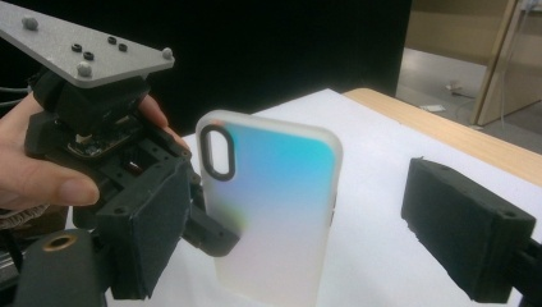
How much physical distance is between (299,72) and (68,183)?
1.246 meters

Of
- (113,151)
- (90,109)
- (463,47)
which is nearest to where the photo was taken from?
(90,109)

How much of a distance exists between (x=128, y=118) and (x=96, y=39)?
54mm

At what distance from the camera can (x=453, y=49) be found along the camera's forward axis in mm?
1519

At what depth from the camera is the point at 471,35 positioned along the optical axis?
1.409 metres

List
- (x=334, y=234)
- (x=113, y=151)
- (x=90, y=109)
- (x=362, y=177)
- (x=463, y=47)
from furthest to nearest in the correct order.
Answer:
(x=463, y=47)
(x=362, y=177)
(x=334, y=234)
(x=113, y=151)
(x=90, y=109)

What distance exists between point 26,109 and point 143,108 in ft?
0.208

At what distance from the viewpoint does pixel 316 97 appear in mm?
563

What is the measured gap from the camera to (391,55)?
1.299m

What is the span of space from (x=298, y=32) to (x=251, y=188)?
47.52 inches

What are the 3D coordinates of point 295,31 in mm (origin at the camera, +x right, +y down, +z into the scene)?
(108, -530, 1200)

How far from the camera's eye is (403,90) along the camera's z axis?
203.9cm

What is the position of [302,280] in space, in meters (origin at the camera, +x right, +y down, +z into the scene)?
(0.019, 0.079, 0.172)

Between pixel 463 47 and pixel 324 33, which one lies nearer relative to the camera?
pixel 324 33

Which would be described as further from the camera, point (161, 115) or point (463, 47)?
point (463, 47)

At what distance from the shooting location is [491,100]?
4.783 feet

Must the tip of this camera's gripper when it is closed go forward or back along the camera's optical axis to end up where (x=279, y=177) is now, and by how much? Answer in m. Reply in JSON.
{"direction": "forward", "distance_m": 0.024}

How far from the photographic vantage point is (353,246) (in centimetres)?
27.4

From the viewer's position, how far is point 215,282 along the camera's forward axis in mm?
261

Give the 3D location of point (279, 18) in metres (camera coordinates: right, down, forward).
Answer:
(0.034, -0.551, 1.129)

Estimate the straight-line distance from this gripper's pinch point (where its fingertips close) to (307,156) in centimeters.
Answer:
1.6

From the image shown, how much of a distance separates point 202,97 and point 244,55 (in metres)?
0.246

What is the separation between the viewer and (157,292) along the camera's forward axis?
0.259m

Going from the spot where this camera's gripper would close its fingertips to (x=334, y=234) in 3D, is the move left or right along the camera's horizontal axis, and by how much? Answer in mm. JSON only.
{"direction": "right", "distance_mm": 57}

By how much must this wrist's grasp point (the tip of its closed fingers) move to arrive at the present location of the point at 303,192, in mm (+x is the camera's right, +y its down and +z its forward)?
(7, 12, 24)

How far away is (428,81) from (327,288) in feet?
7.520

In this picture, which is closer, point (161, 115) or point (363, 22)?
point (161, 115)
